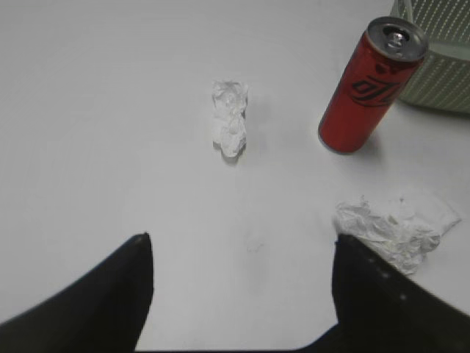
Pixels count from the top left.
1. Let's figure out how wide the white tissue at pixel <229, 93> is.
34 millimeters
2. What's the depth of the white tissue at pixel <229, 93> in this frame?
418 millimeters
